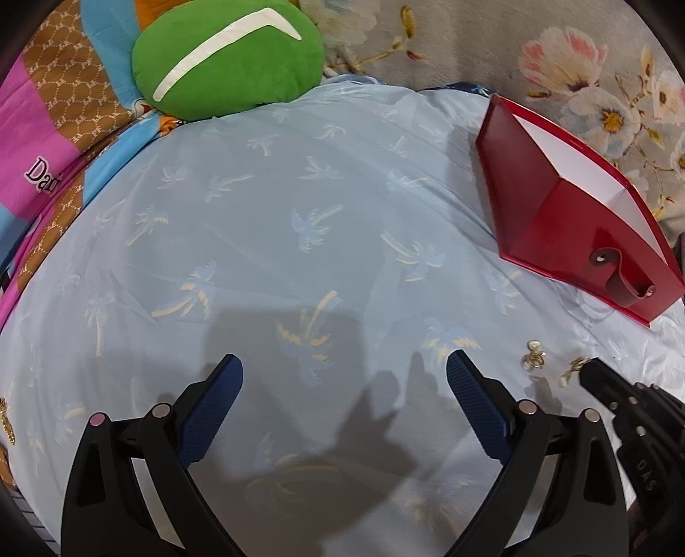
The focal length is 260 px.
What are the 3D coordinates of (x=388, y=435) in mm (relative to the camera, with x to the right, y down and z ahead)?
(25, 84, 121)

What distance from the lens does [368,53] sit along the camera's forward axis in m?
0.38

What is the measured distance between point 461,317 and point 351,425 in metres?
0.10

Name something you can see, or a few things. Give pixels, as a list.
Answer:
- grey floral cover (557, 50)

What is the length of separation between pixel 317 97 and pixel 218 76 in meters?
0.17

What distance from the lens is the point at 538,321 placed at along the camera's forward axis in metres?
0.17

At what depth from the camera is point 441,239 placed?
0.20 m

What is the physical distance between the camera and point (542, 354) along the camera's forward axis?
148 millimetres

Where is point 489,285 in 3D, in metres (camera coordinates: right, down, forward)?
(0.114, 0.006, 0.182)

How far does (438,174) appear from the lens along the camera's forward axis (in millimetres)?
262

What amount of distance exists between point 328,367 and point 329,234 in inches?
3.94

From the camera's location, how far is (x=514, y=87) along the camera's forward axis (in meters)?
0.33

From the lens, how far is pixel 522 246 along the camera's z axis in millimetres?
187

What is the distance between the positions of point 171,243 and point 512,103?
0.45 metres

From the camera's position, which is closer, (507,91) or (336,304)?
(336,304)

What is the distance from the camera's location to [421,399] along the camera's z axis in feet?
0.44

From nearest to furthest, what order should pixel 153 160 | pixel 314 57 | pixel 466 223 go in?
pixel 466 223
pixel 153 160
pixel 314 57
